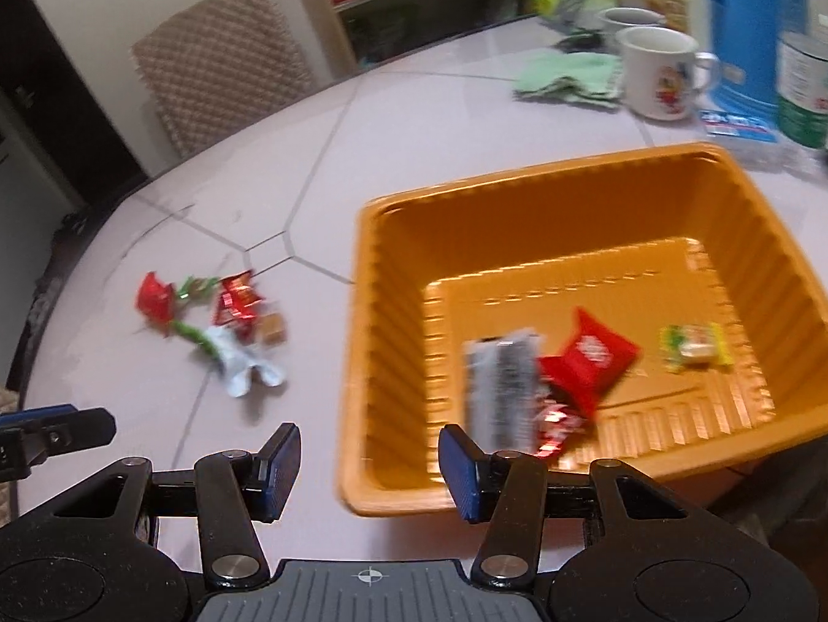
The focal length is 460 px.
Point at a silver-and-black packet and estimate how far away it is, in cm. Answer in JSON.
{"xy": [503, 391], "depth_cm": 23.7}
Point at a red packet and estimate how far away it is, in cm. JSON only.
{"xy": [589, 360], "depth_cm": 22.6}
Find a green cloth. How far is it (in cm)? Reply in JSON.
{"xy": [570, 75], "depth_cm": 41.2}
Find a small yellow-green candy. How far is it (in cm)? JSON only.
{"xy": [693, 348], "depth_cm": 22.3}
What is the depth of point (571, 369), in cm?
22.6
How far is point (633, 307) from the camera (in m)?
0.267
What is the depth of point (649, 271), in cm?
27.8
